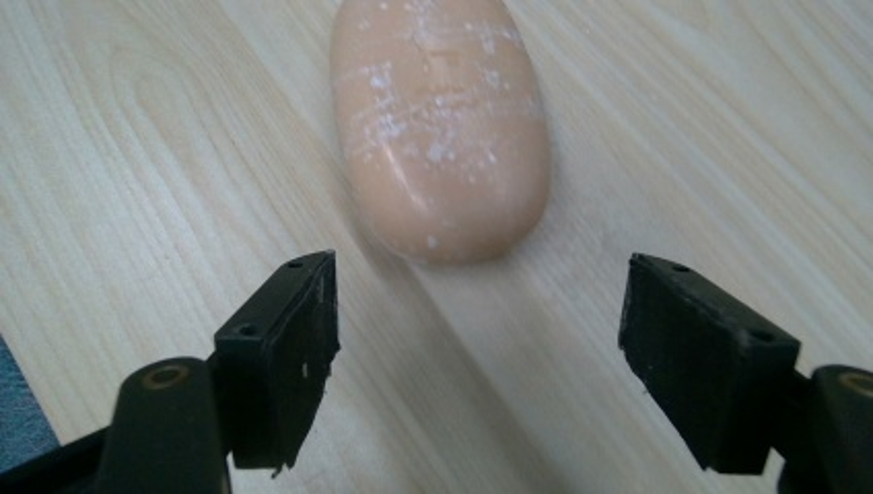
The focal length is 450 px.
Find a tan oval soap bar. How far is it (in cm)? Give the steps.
Pixel: (437, 106)
Edge pixels: (338, 130), (546, 130)
Apparent size = 546 − 338 = 208 px
True size ≈ 5.7 cm
Depth = focal length × true size ÷ apparent size = 450 × 5.7 ÷ 208 = 12.3 cm
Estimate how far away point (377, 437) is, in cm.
12.7
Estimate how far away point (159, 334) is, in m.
0.131
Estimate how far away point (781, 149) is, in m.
0.145
